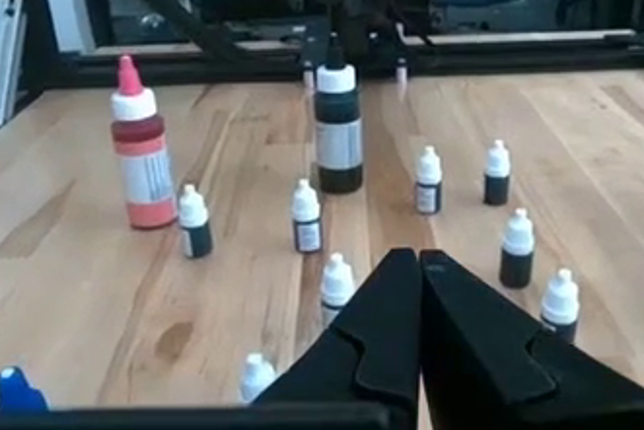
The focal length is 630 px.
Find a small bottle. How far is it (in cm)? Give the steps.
Position in the image: (518, 234)
Edges: (514, 287), (521, 210)
Apparent size = sqrt((521 - 514)**2 + (287 - 210)**2) = 77 px
True size ~ 4.7 cm
Distance from the camera = focal length * true size / apparent size = 630 * 4.7 / 77 = 38.5 cm
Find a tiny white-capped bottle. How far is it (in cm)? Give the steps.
Position in the image: (306, 209)
Edges: (303, 180), (309, 251)
Apparent size = sqrt((309 - 303)**2 + (251 - 180)**2) = 71 px
True size ~ 4.8 cm
Distance from the camera = focal length * true size / apparent size = 630 * 4.8 / 71 = 42.6 cm
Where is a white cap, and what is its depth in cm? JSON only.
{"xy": [561, 306], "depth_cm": 30.5}
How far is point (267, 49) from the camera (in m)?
0.756
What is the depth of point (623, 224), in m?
0.433
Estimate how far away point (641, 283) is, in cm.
37.2
